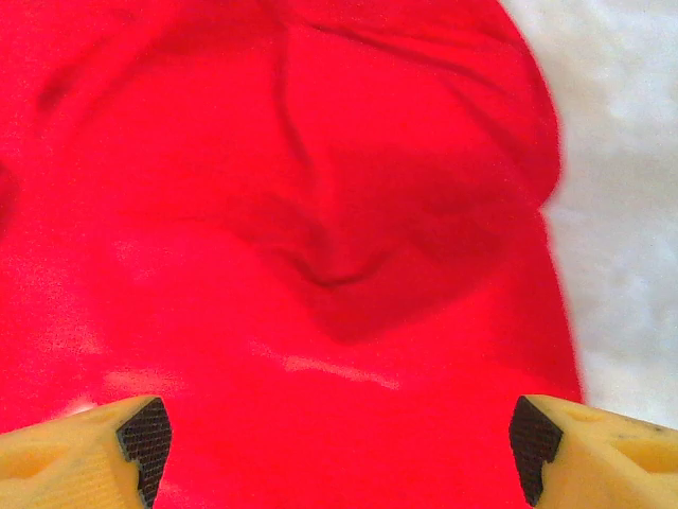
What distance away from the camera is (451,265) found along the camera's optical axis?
0.581 ft

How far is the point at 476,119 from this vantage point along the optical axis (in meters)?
0.187

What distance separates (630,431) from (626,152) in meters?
0.156

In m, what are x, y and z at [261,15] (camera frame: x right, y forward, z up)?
(-0.039, 0.205, 0.121)

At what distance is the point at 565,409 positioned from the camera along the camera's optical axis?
0.080 m

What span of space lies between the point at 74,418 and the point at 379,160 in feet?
0.489

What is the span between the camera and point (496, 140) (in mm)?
184

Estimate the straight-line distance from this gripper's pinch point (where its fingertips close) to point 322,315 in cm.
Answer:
8.6

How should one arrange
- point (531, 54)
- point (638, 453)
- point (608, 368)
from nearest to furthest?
point (638, 453) < point (608, 368) < point (531, 54)

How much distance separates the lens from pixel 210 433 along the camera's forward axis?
6.77 inches

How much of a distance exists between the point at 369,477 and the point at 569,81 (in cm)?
19.7

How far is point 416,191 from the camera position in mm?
184

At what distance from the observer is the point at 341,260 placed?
0.593 feet

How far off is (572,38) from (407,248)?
131mm

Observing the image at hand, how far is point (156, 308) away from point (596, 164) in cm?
20.7

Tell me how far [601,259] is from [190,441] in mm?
189

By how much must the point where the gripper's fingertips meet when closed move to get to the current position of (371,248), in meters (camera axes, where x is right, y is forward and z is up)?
(0.013, 0.088, 0.040)

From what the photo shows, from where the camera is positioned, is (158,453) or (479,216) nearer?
(158,453)

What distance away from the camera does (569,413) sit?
79mm

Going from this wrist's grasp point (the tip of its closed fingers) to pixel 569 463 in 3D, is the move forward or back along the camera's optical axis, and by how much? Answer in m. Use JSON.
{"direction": "back", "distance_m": 0.022}

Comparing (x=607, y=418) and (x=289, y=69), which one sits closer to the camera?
(x=607, y=418)

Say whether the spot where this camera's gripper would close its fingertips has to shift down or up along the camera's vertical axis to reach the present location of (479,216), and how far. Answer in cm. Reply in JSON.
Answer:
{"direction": "up", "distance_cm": 5.3}

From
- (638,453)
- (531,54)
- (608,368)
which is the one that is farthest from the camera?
(531,54)

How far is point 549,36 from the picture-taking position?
19.9 centimetres

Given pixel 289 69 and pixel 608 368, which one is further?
pixel 289 69

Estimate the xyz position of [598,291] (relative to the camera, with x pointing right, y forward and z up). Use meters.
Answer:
(0.109, 0.175, -0.014)

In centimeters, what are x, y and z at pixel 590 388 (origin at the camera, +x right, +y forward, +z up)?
(10.2, 16.8, -5.3)
